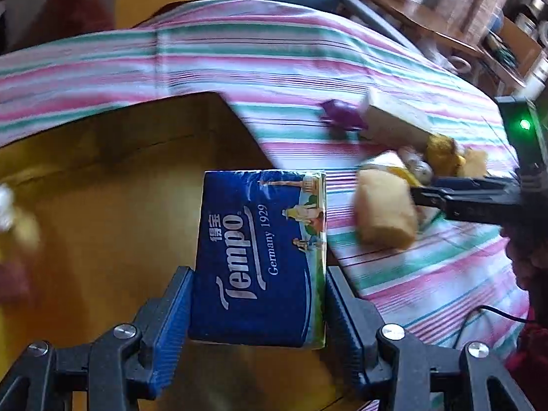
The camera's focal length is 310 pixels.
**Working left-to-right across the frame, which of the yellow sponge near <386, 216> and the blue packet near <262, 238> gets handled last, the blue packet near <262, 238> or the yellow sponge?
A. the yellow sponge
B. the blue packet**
A

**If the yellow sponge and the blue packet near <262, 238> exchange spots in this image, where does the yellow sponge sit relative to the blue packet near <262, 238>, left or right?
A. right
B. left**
B

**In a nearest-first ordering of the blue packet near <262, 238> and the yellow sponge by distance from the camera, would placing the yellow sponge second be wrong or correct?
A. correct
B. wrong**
A

